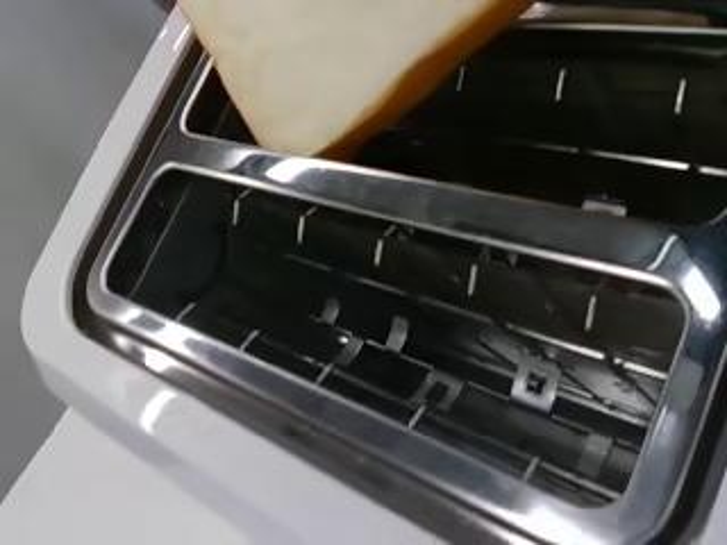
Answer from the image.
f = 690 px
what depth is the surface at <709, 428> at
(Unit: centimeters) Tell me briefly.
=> Approximately 10.1cm.
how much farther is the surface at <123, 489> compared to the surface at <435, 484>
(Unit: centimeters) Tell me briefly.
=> Estimated 31.0cm.
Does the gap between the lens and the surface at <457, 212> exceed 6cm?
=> Yep.
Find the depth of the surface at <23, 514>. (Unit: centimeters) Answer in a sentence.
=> The depth is 46.8cm.
